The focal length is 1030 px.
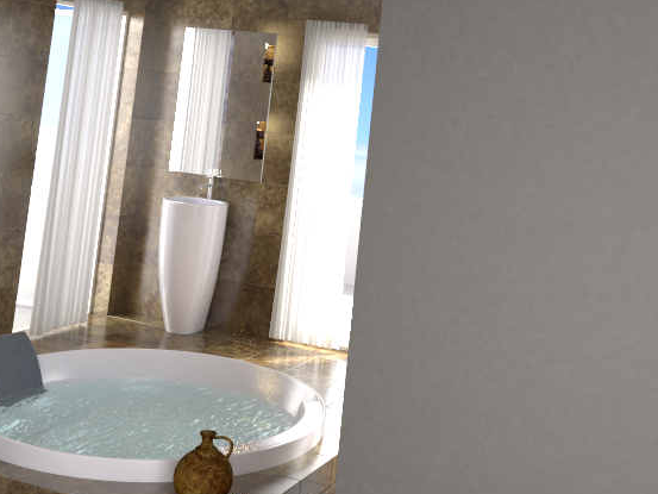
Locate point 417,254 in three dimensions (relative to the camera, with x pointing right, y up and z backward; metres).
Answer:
(0.26, -0.02, -3.07)

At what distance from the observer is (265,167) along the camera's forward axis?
7.53 metres

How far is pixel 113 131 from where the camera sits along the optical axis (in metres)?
7.79

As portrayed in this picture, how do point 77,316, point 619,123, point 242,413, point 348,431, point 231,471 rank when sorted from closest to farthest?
point 619,123 < point 348,431 < point 231,471 < point 242,413 < point 77,316

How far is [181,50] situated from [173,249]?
1497 millimetres

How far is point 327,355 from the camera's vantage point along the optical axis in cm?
736

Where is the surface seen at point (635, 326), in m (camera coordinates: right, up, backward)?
(0.82, -0.21, -2.84)

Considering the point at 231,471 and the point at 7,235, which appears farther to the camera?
the point at 7,235

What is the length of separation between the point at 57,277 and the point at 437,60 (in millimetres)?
4788

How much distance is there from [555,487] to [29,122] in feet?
15.5

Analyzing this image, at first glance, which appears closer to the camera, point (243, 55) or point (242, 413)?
point (242, 413)

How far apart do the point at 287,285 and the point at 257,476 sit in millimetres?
2825

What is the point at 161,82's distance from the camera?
25.7ft

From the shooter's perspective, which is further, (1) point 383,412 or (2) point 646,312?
(1) point 383,412

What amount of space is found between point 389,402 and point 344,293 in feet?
21.5

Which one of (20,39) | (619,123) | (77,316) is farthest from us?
(77,316)

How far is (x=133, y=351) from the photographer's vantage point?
20.5 ft

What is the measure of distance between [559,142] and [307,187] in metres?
4.57

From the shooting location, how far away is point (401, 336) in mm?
3112

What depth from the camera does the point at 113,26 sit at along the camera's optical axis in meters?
7.24

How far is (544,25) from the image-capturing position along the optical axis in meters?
2.84

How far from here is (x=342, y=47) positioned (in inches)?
282

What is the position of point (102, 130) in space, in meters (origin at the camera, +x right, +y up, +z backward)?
(-1.59, 0.81, -7.38)
